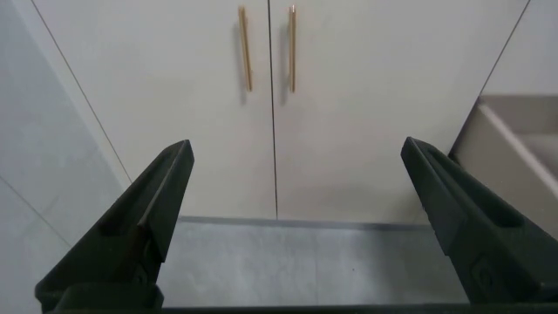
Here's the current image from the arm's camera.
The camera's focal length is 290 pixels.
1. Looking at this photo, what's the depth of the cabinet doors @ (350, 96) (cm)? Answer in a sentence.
Seen from the camera, the cabinet doors @ (350, 96) lies at a depth of 57.9 centimetres.
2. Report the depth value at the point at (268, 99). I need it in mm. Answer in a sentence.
Seen from the camera, the point at (268, 99) lies at a depth of 599 millimetres.
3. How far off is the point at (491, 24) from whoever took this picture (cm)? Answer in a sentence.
From where the picture was taken, the point at (491, 24) is about 46.8 centimetres away.
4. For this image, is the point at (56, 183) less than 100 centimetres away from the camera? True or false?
true
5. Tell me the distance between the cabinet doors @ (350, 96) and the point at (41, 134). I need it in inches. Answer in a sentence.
As the crow flies, the cabinet doors @ (350, 96) to the point at (41, 134) is 24.7 inches.
